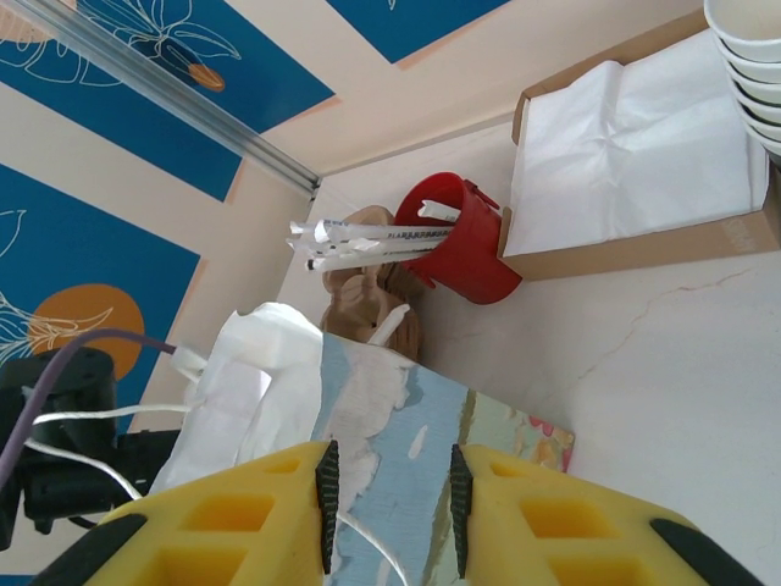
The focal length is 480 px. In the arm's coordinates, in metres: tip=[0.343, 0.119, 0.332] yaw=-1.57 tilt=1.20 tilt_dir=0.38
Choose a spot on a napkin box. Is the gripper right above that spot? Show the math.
Napkin box: at (752, 232)
Where the gripper would land: (753, 563)
Error right in the image ≈ 0.076 m
Error up in the image ≈ 0.195 m
Image right, in the arm's axes = (cos(yaw), sin(yaw)) = (cos(-1.57), sin(-1.57)) = (0.001, -1.000)
Image up, in the arm's axes = (-sin(yaw), cos(yaw)) = (1.000, 0.001)
Move = error right × image right + error up × image up = 0.076 × (0.001, -1.000) + 0.195 × (1.000, 0.001) = (0.195, -0.076) m
Target = tip + move = (0.343, 0.119) + (0.195, -0.076) = (0.538, 0.043) m
Distance to move = √(0.195² + (-0.076)²) = 0.209 m
Lined up (within 0.02 m)? 0.209 ≥ 0.02, so no
